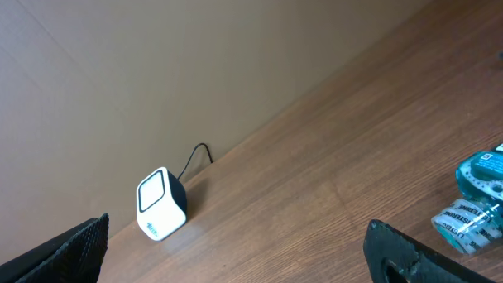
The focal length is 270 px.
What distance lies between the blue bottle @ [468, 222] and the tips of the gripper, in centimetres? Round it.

19

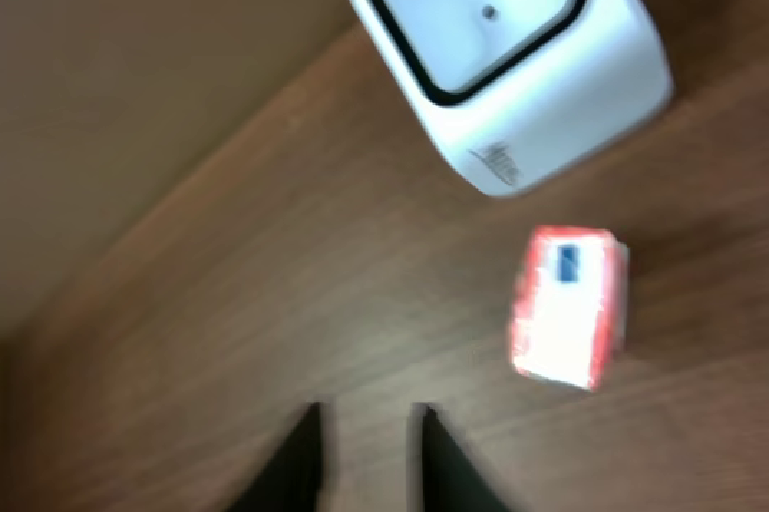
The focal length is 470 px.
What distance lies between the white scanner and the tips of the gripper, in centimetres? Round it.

15

